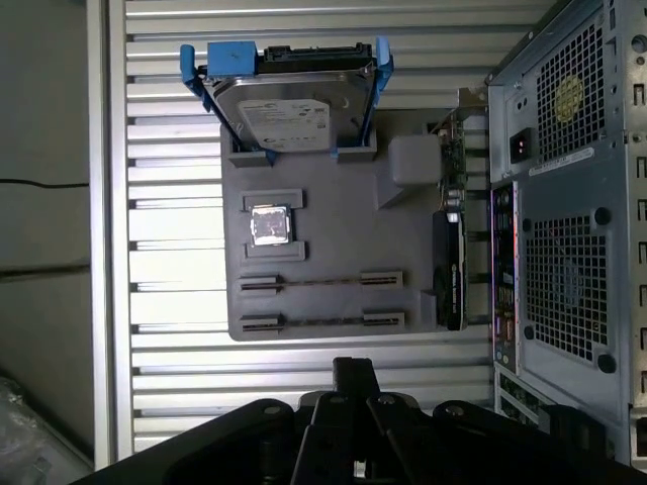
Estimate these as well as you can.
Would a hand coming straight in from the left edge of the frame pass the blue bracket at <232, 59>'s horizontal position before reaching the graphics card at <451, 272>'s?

yes

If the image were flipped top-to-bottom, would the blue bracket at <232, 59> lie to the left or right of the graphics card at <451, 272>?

left

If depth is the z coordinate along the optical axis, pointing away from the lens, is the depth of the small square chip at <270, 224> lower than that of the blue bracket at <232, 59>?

no

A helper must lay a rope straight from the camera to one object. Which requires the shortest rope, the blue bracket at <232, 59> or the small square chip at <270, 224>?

the blue bracket

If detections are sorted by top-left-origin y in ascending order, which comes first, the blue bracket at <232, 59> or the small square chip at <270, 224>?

the blue bracket

